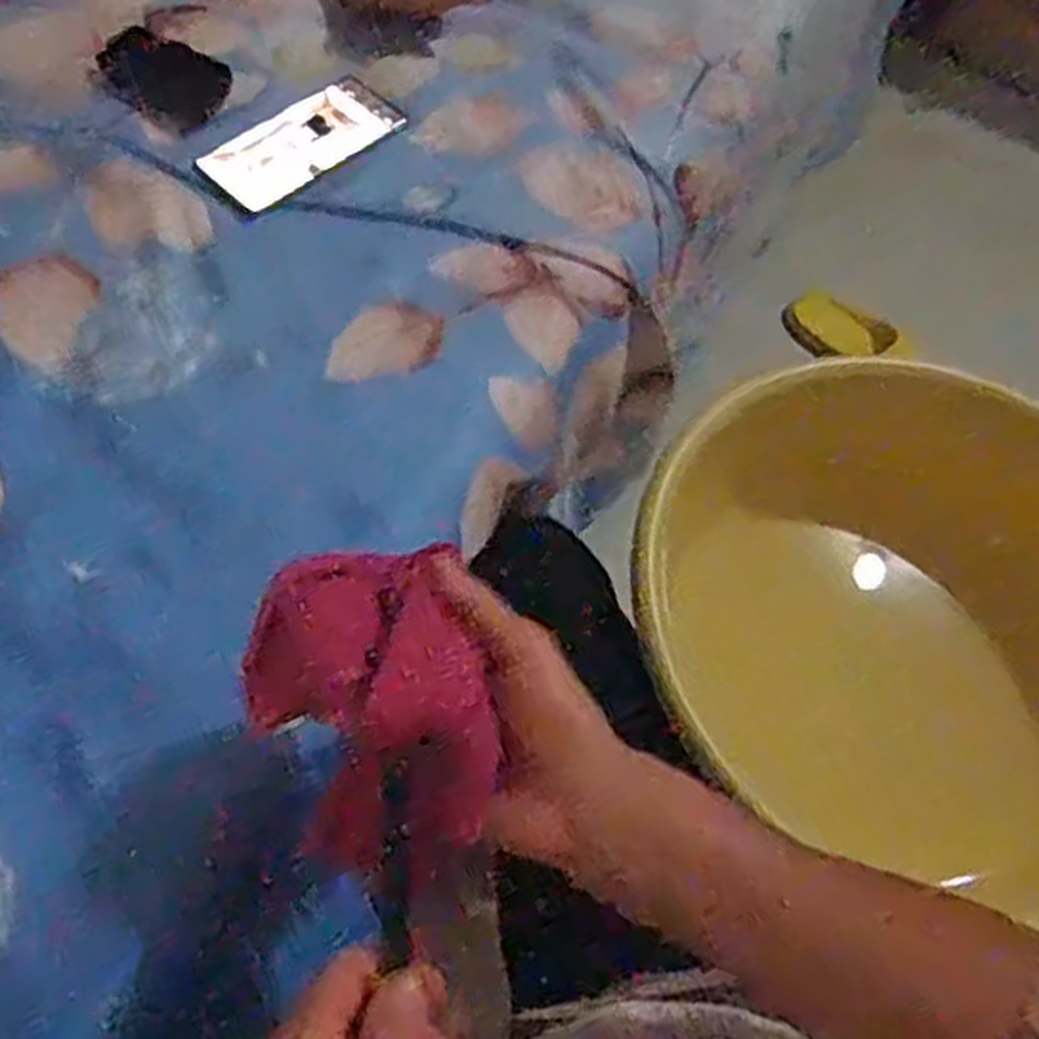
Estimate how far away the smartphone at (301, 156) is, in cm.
84.3
